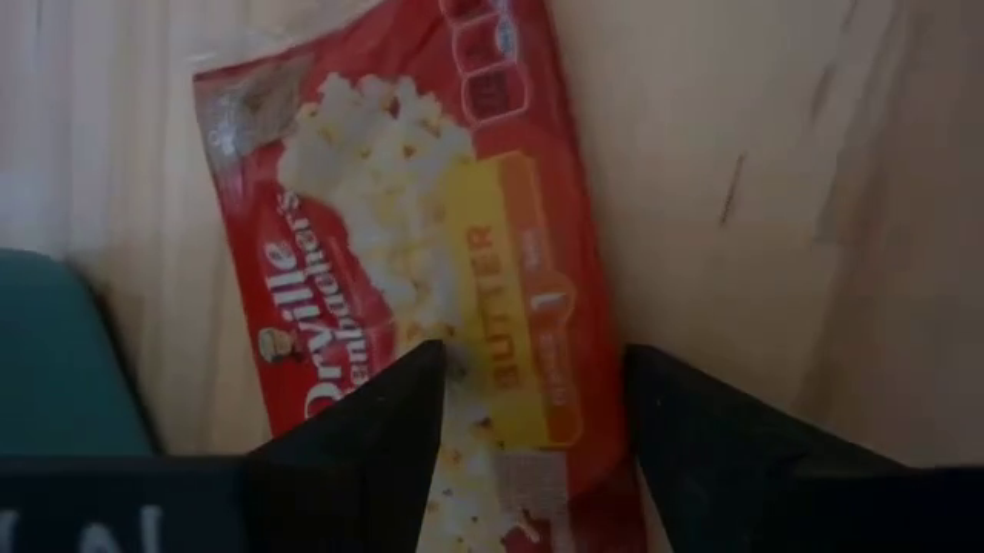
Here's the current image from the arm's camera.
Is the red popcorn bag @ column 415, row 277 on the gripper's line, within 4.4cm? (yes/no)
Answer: Yes.
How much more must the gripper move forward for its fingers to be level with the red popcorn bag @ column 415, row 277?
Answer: Around 1.3cm to go.
